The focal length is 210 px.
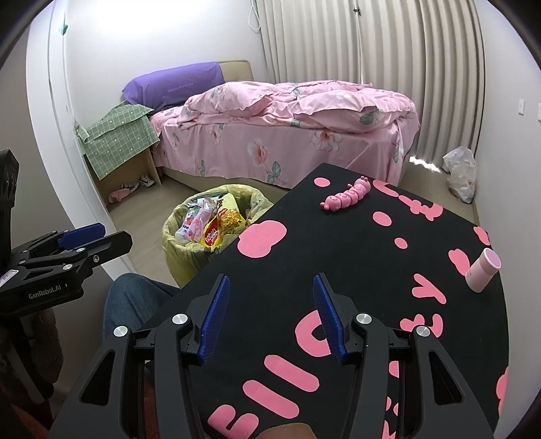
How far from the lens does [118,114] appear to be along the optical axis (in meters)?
1.14

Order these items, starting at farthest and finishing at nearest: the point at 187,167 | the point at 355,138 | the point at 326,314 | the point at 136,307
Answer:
1. the point at 187,167
2. the point at 355,138
3. the point at 136,307
4. the point at 326,314

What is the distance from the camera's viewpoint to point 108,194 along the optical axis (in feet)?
5.15

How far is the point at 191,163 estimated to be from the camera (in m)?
1.26

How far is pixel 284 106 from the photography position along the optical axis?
697mm

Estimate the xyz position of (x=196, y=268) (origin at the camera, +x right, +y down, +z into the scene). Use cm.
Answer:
(-13.4, 7.6, 35.8)

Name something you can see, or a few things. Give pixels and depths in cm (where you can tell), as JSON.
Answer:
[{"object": "yellow bag", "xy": [176, 250], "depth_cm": 35.8}, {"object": "pink caterpillar toy", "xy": [346, 196], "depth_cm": 38.5}, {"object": "white plastic bag", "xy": [461, 172]}]

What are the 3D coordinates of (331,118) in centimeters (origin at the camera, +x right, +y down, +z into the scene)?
(18.1, -32.2, 54.3)

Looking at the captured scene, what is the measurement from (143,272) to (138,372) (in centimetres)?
113.8

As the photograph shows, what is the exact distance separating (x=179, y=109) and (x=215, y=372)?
179.6 centimetres

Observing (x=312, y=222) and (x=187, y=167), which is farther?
(x=187, y=167)

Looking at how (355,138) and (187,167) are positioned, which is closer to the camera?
(355,138)

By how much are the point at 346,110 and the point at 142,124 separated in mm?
1560

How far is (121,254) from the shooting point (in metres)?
0.13

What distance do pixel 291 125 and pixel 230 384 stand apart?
0.72 metres

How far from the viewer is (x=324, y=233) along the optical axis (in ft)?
1.11

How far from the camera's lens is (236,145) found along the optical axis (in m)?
0.90

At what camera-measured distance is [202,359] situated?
0.206 feet
